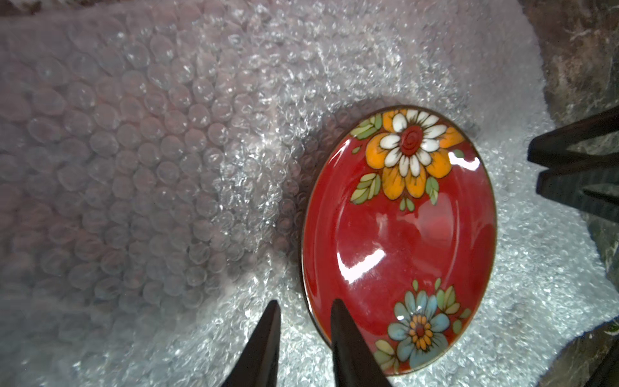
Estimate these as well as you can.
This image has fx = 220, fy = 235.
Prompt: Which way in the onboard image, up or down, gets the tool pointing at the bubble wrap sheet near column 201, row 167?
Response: Up

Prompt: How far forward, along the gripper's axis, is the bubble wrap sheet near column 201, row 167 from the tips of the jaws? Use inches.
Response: Approximately 1.8 in

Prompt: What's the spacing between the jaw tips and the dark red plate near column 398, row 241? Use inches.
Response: Approximately 3.4 in

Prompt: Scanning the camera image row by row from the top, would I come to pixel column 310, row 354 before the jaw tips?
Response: No

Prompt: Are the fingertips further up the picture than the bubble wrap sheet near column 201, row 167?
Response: No

